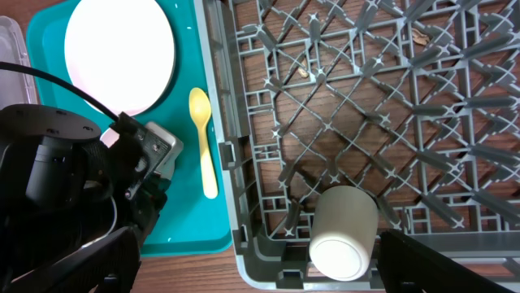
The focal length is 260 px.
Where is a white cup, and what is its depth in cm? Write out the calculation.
Position in the image: (344, 232)
Endpoints: (312, 226), (374, 239)
Span in the image = sqrt((374 - 312)^2 + (239 - 226)^2) = 63 px
Real span ≈ 6.1 cm
Depth = focal length * real span / span in the image = 260 * 6.1 / 63 = 25.2 cm
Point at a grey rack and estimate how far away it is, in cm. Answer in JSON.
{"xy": [468, 98], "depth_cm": 28.9}
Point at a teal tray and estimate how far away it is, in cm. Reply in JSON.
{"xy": [192, 231], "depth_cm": 41.3}
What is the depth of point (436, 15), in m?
0.291
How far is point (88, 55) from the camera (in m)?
0.407
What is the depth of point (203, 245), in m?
0.404
